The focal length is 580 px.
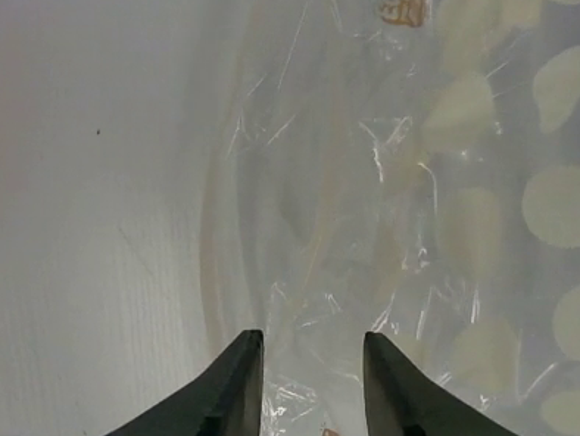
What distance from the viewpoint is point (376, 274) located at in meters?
0.273

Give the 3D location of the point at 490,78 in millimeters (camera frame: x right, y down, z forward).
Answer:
(90, -62, 259)

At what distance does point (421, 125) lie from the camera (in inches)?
10.38

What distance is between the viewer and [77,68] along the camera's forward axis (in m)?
0.274

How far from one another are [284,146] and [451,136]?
7.6 centimetres

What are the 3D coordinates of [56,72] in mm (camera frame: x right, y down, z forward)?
(-106, -66, 274)

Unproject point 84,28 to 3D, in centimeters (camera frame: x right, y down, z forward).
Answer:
(-9.2, -8.4, 27.1)

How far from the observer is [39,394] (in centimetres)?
29.5

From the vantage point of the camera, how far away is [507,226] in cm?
26.4

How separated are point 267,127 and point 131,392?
14.9 centimetres

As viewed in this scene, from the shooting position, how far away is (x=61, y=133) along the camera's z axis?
0.911ft

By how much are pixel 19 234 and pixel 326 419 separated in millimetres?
176

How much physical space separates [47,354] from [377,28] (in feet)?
0.735

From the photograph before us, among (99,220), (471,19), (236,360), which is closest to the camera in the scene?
(236,360)

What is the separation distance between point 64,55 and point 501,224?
215 millimetres

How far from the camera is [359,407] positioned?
281 millimetres

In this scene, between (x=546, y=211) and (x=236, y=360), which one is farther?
(x=546, y=211)

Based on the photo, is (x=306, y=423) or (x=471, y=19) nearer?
(x=471, y=19)

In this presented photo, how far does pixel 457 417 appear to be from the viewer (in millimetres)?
87

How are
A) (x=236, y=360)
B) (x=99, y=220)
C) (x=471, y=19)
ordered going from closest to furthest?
(x=236, y=360) → (x=471, y=19) → (x=99, y=220)

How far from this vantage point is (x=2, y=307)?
11.43 inches

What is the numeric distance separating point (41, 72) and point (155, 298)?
0.380 feet

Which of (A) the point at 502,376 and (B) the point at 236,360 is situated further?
(A) the point at 502,376
